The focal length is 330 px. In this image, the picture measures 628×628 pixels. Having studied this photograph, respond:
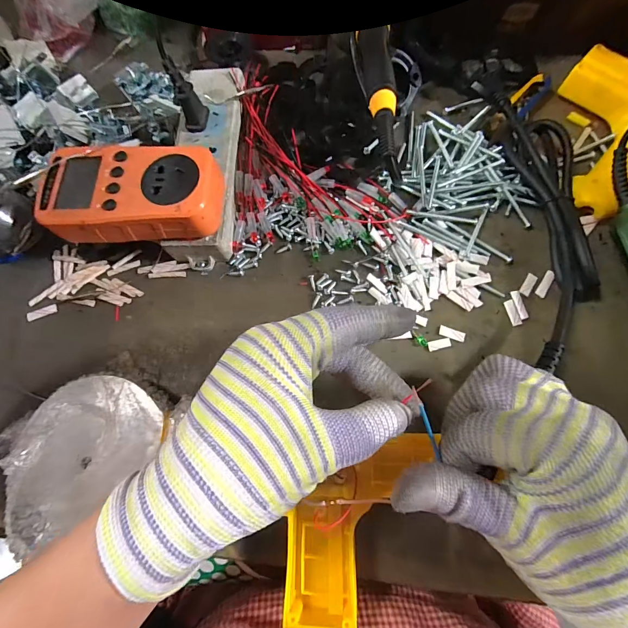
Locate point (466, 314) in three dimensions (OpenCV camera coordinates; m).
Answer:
(0.122, 0.001, 0.265)

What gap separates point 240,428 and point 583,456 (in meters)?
0.135

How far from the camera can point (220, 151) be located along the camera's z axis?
0.928 ft

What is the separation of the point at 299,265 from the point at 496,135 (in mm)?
215

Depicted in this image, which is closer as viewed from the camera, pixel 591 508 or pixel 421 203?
pixel 591 508

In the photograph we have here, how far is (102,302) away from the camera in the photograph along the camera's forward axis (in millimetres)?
284

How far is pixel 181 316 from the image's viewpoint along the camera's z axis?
0.279 metres

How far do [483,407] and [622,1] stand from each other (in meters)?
0.398

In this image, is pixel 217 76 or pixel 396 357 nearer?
pixel 396 357

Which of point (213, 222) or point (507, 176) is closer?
point (213, 222)

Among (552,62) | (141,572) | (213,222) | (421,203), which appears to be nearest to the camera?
(141,572)

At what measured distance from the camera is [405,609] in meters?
0.218

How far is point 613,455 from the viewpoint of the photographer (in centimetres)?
13.0

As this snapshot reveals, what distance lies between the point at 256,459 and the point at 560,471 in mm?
120

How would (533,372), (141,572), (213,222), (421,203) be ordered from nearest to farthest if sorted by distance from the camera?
(141,572) < (533,372) < (213,222) < (421,203)

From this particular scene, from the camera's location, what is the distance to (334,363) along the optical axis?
17.7cm

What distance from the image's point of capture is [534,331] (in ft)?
0.839

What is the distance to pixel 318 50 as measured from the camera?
1.137 ft

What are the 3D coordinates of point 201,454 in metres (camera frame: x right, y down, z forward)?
(-0.044, 0.054, 0.129)

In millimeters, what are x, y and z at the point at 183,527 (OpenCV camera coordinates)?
(-48, 79, 123)

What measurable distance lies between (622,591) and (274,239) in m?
0.279

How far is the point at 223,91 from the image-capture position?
0.301 metres

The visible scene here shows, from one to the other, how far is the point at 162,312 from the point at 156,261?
0.149 feet
